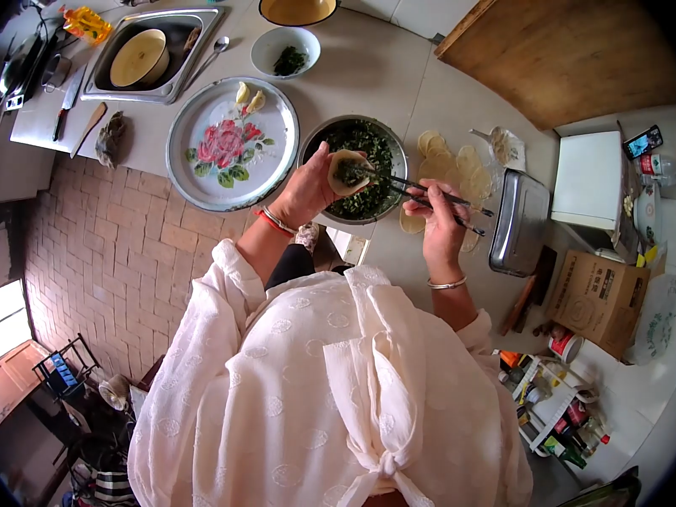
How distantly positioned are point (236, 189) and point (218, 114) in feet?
0.631

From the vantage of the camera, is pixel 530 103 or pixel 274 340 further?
pixel 530 103

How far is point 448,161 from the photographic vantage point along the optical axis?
57.0 cm

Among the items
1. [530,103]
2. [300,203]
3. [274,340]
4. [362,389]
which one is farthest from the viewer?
[530,103]

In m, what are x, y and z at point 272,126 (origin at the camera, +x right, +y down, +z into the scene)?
(-0.143, -0.283, 0.516)

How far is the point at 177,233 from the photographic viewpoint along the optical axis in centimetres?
124.0

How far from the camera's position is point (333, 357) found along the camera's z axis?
0.206 meters

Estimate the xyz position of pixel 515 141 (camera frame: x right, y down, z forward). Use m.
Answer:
(0.505, -0.317, 0.561)

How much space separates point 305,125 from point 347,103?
0.111 m

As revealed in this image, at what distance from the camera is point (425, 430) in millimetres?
170

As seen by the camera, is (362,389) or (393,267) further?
(393,267)

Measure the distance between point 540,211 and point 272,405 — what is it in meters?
0.788

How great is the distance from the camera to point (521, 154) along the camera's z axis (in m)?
0.584

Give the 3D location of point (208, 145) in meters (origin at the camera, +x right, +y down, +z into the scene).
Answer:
(-0.295, -0.249, 0.507)

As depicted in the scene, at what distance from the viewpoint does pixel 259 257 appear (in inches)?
14.17

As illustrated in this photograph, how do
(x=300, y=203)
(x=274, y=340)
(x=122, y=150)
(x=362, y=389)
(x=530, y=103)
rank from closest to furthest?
(x=362, y=389), (x=274, y=340), (x=300, y=203), (x=122, y=150), (x=530, y=103)

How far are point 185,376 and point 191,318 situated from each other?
0.446 ft

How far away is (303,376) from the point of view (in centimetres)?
18.9

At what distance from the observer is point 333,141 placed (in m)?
0.491

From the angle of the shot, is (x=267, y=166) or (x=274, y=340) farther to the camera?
(x=267, y=166)

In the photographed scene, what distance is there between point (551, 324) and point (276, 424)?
3.356 feet

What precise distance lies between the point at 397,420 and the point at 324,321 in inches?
4.61

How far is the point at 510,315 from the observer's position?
67.2cm
